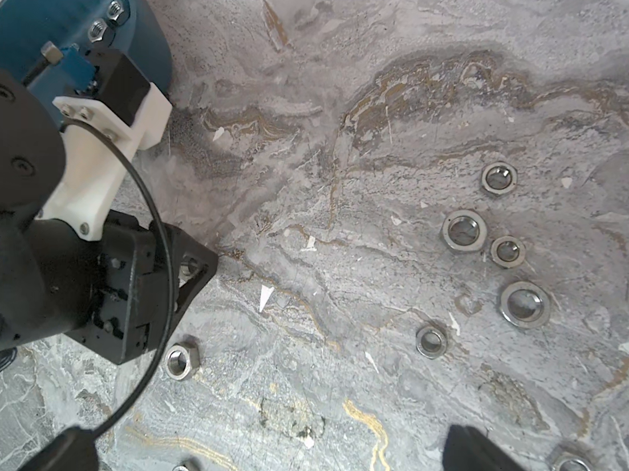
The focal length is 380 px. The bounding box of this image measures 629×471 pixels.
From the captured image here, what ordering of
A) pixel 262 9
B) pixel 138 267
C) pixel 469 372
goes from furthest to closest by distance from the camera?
pixel 262 9 → pixel 469 372 → pixel 138 267

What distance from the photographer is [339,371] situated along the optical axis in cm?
26.0

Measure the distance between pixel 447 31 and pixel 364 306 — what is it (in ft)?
0.604

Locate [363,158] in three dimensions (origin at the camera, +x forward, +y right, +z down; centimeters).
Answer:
(27.5, 3.3, -5.1)

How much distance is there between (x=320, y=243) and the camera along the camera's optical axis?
0.905ft

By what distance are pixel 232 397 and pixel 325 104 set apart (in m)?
0.215

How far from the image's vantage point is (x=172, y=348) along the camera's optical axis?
0.930ft

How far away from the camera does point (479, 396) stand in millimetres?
236

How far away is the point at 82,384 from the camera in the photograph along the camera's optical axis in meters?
0.319

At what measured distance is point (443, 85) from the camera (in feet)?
0.874

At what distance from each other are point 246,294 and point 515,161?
197 millimetres

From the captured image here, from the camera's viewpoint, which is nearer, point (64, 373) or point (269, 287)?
point (269, 287)

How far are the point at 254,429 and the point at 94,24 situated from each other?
389 mm

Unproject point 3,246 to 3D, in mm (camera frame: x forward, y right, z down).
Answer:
(102, -91, 3)

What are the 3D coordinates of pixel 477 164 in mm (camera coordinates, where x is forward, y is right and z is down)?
(254, 101, -42)

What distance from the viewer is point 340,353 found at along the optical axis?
0.857ft

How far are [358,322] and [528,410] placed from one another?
102mm

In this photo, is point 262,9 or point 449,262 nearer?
point 449,262

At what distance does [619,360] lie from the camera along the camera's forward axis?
221 mm

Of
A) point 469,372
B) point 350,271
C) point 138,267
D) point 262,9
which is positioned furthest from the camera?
point 262,9

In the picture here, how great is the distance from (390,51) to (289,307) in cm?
18.6

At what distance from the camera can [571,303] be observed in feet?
0.756

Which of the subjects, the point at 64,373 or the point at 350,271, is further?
the point at 64,373
